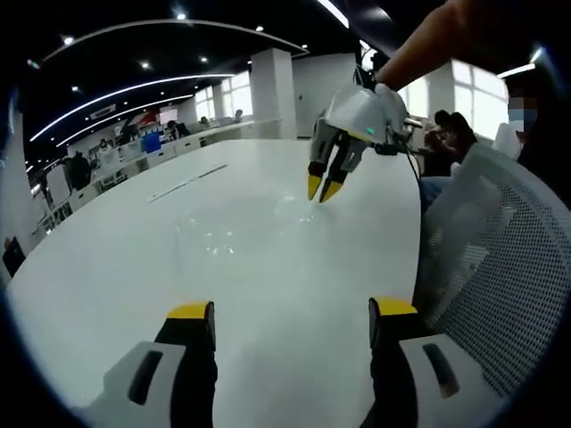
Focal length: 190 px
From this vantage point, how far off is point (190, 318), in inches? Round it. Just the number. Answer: 3
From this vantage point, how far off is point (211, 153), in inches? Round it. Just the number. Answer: 34
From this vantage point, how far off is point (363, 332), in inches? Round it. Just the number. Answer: 5
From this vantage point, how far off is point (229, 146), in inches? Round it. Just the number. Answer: 39
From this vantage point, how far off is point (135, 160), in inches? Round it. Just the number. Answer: 64
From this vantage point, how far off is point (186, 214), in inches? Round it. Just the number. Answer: 14
